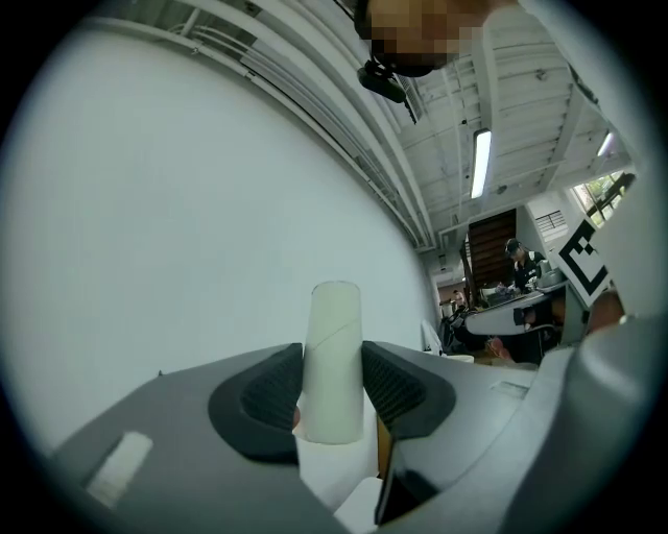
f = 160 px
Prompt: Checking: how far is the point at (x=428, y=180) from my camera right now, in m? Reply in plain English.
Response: The point at (x=428, y=180) has a depth from the camera of 1.896 metres.

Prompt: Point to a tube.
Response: (x=335, y=350)

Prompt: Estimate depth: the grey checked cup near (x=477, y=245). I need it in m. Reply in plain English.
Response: No grey checked cup in view, so I can't say.

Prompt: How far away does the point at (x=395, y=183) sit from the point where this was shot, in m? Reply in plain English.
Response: The point at (x=395, y=183) is at a depth of 1.520 metres.

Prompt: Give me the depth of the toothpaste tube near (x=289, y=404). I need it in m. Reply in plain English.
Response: I can't answer that: there isn't a toothpaste tube in the photo.

